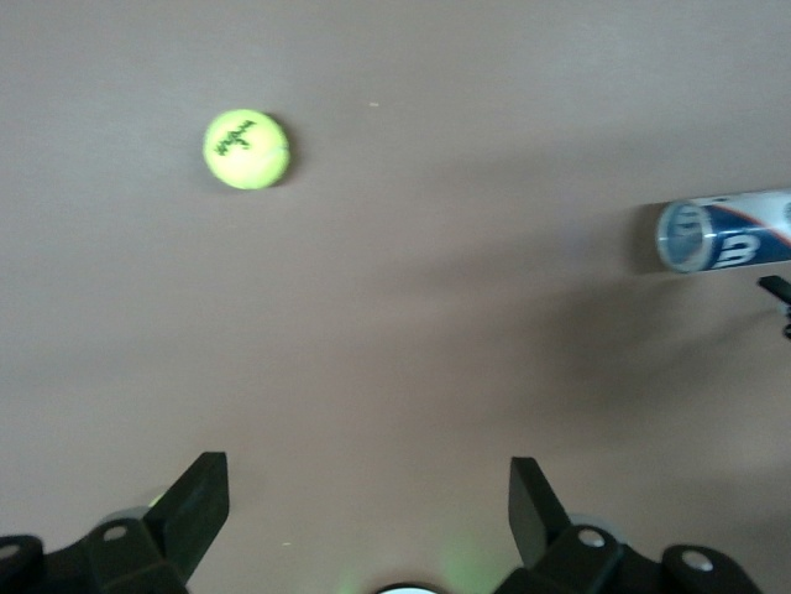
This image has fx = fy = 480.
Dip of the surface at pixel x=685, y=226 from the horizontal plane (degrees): 81
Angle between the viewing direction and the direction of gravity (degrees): 18
